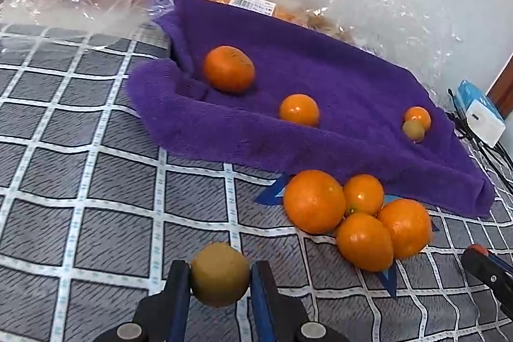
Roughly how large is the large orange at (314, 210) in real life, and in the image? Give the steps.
Real size ~ 3.7 cm
Edge pixels: (314, 170), (314, 233)
Size in pixels = 233 - 170 = 63 px
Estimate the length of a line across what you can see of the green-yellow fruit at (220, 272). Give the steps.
Real size ~ 2.5 cm
Edge pixels: (220, 242), (220, 306)
Size in pixels = 306 - 242 = 64 px
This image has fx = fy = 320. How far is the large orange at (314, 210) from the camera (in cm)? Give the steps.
Distance = focal length * real size / size in pixels = 320 * 3.7 / 63 = 18.8 cm
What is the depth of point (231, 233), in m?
0.174
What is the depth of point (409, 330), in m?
0.160
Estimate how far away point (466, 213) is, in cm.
25.8
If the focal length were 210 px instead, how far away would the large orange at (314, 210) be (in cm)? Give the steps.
Distance = focal length * real size / size in pixels = 210 * 3.7 / 63 = 12.3 cm
